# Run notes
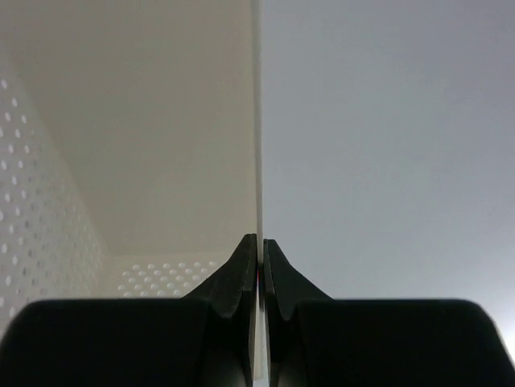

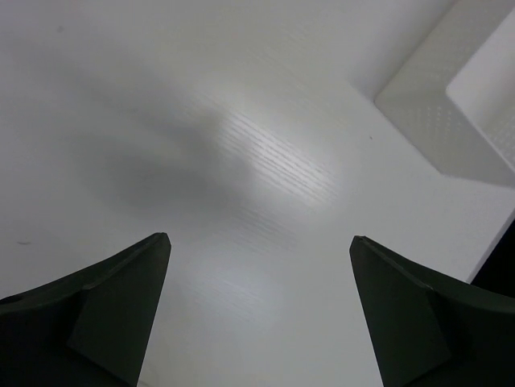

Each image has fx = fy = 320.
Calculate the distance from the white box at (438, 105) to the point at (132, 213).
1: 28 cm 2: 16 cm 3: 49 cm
1
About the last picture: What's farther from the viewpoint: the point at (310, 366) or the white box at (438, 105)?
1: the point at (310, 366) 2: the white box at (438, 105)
1
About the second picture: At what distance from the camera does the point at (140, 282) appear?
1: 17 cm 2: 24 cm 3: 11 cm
3
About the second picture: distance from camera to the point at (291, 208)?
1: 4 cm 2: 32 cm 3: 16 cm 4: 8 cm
2
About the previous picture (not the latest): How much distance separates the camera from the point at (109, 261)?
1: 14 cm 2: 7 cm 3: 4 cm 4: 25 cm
4
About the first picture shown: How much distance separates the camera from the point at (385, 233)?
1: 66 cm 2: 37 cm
1
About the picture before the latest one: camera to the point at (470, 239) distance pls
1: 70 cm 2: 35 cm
1
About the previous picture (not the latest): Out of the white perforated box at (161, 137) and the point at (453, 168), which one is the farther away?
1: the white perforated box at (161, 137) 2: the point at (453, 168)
2
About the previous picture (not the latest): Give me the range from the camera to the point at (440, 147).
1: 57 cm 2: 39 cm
1
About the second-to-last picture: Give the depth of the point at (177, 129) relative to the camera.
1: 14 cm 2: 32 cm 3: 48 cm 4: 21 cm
4
